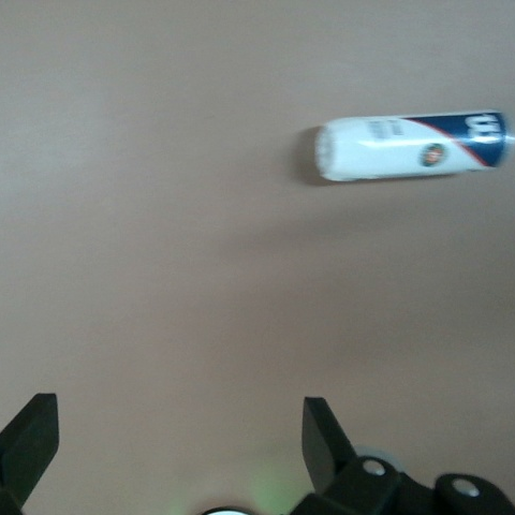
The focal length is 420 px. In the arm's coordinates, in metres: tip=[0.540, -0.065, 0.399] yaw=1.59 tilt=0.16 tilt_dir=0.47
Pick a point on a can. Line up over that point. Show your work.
Can: at (413, 146)
Where the gripper would land: (178, 240)
Gap right in the image ≈ 0.275 m
Gap up in the image ≈ 0.114 m
Image right, in the arm's axes = (cos(yaw), sin(yaw)) = (cos(1.59), sin(1.59)) = (-0.019, 1.000)
Image up, in the arm's axes = (-sin(yaw), cos(yaw)) = (-1.000, -0.019)
Move = gap right × image right + gap up × image up = 0.275 × (-0.019, 1.000) + 0.114 × (-1.000, -0.019) = (-0.119, 0.273) m
Target = tip + move = (0.540, -0.065) + (-0.119, 0.273) = (0.421, 0.208) m
Length of the move = √((-0.119)² + 0.273²) = 0.298 m
Lined up to begin with (within 0.02 m)? 0.298 ≥ 0.02, so no
